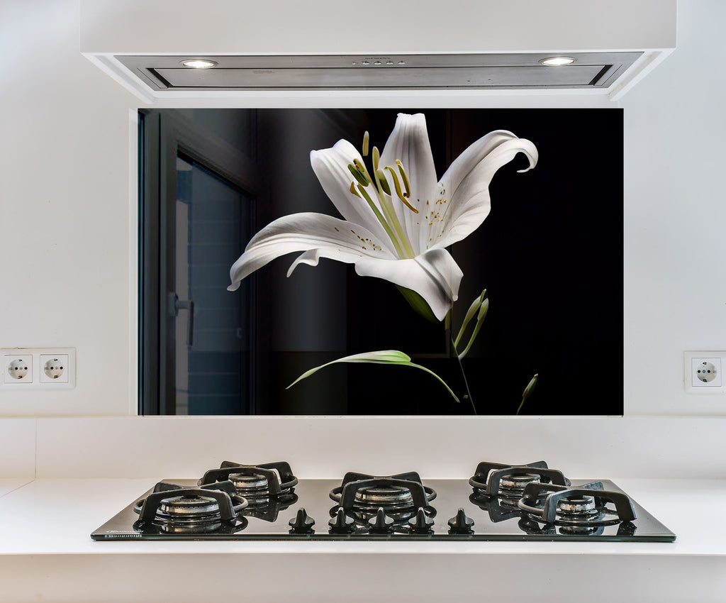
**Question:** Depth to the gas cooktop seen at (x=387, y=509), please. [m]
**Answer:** ~1.45 m

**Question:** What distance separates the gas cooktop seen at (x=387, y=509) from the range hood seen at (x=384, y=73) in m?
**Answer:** ~0.71 m

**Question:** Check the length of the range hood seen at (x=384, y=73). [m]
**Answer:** ~0.85 m

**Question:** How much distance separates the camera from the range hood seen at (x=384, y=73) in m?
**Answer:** ~1.56 m

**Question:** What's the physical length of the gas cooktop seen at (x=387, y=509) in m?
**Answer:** ~0.90 m

